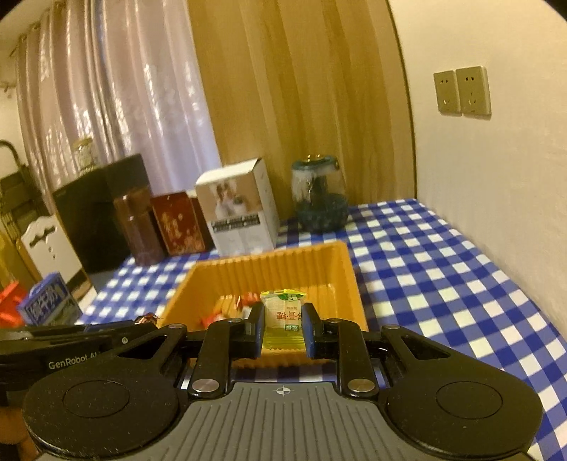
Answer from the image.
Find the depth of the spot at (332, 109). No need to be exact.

59 centimetres.

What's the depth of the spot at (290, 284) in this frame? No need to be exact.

45 centimetres.

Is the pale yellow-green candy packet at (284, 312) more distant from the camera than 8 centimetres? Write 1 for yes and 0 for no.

1

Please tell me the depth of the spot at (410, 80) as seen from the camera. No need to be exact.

53 centimetres.

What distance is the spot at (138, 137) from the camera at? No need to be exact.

140 centimetres.

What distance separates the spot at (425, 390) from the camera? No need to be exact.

5 centimetres.

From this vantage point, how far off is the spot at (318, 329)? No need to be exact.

10 centimetres.

